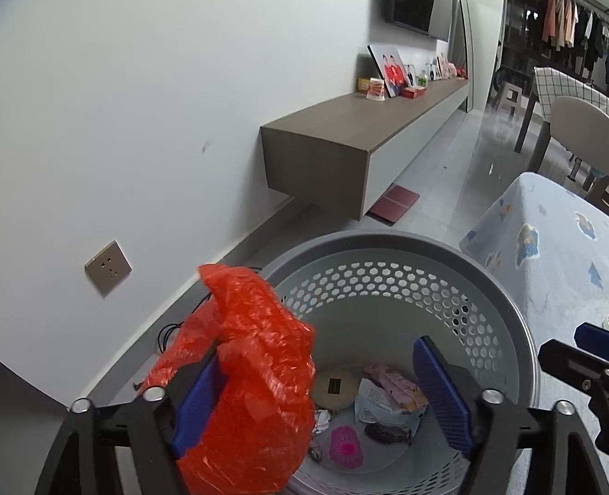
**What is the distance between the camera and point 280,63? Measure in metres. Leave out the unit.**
0.654

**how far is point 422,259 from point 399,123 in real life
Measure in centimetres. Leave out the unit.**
62.5

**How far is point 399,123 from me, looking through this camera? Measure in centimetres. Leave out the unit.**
74.1

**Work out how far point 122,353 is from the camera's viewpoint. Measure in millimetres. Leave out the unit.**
556

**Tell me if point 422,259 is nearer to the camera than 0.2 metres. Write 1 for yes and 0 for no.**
0

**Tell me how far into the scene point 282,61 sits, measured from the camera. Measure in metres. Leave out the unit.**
0.656

